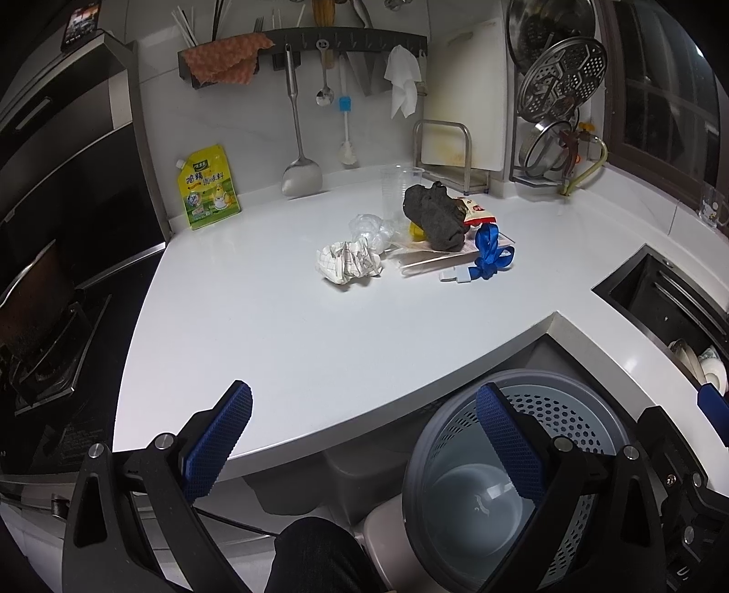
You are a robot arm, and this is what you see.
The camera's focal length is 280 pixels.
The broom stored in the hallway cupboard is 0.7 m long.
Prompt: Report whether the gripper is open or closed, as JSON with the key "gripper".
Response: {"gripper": "open"}

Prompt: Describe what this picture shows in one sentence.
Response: Black gripper jaws with blue pads reach toward a white kitchen counter holding a small pile of crumpled litter and a yellow pouch, with utensils hanging on the wall behind.

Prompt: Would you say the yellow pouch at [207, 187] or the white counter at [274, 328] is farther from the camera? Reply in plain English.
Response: It's the yellow pouch.

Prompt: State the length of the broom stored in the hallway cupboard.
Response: 0.7 m

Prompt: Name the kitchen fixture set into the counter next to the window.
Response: a sink

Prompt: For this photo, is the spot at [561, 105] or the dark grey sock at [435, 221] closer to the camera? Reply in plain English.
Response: The dark grey sock, it seems.

